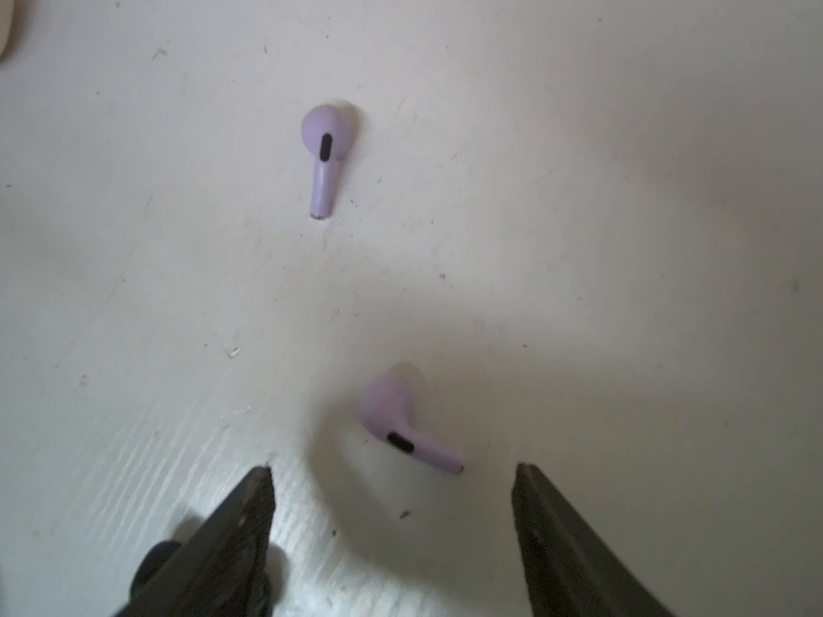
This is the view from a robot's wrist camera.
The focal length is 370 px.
1. Along the gripper's forward direction, how far do the fingertips have left to the lilac earbud @ 440,455?
0.010 m.
2. I need to line up with the lilac earbud @ 440,455. How far sideways?
Right by 0.014 m.
